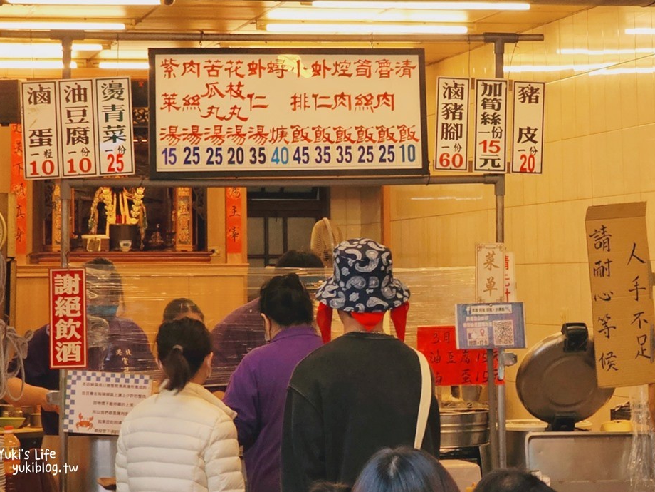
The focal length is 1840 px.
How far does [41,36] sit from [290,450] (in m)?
3.52

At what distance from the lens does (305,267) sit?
31.1 ft

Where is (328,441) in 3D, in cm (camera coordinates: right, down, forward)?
(0, 54, 505)

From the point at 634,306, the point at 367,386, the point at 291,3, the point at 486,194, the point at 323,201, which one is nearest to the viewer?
the point at 367,386

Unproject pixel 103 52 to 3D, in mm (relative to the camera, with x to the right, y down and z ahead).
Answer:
(-1882, -1624, 15453)

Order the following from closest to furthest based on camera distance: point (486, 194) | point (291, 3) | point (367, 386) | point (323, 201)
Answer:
point (367, 386), point (291, 3), point (486, 194), point (323, 201)

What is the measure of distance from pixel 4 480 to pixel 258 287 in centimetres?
159

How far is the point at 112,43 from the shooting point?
48.0 feet

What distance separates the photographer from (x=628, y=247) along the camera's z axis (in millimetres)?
8169

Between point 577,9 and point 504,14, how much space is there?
60cm

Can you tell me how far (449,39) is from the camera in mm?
8711

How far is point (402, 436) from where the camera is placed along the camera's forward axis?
5093mm

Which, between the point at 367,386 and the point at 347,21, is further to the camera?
the point at 347,21

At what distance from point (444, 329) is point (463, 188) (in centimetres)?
670

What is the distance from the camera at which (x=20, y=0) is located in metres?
9.68

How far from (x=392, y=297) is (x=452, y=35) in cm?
360

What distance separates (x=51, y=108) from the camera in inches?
312

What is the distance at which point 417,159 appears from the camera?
26.7 feet

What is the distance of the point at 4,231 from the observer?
15586 mm

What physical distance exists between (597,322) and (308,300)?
1.59 metres

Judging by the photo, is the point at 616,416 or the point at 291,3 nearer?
the point at 616,416

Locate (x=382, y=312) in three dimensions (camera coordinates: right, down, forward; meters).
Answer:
(0.16, 0.19, 5.24)

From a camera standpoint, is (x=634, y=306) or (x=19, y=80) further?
(x=19, y=80)
